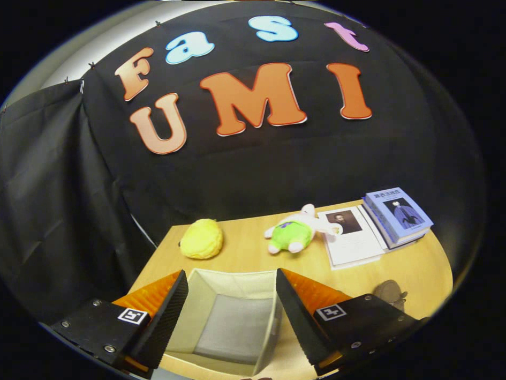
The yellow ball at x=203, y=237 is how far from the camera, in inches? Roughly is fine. 23 inches
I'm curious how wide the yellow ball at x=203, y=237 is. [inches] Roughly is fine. 6 inches
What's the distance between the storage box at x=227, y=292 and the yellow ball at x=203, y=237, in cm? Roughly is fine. 24 centimetres
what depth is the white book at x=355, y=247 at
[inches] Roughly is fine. 15 inches
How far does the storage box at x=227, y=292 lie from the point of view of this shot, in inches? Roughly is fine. 16 inches
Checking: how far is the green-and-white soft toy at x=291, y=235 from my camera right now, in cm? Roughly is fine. 45 centimetres
